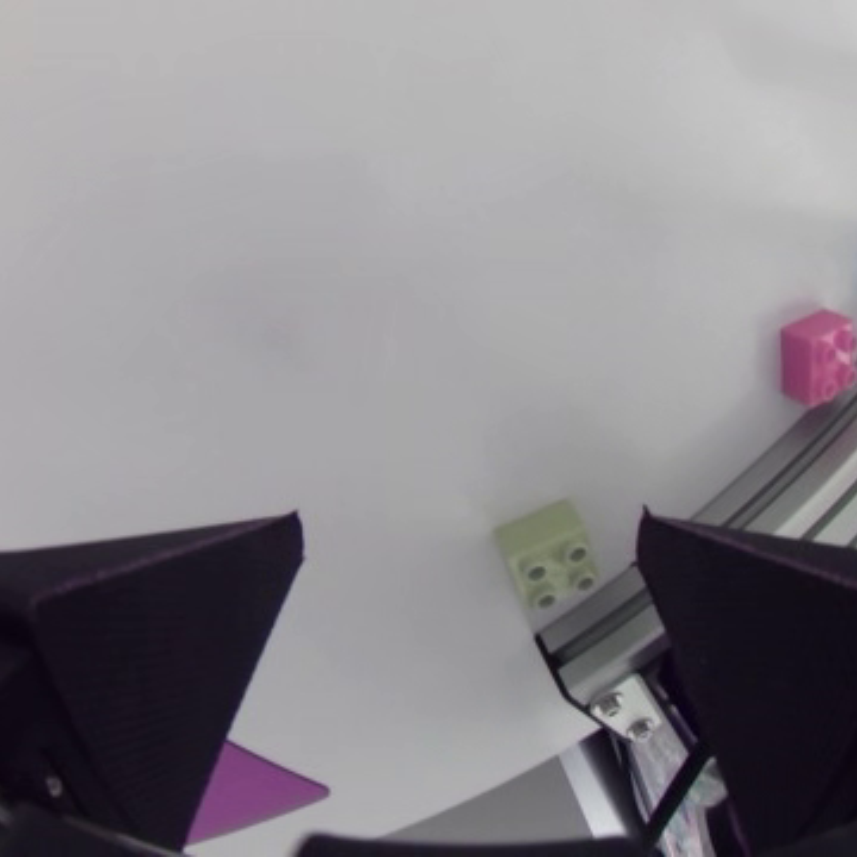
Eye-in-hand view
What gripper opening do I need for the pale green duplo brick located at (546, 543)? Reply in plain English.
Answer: 2.9cm
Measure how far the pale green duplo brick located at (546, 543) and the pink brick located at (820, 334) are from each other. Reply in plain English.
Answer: They're about 13.8cm apart.
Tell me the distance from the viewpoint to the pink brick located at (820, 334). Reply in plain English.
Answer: 18.4cm or so.
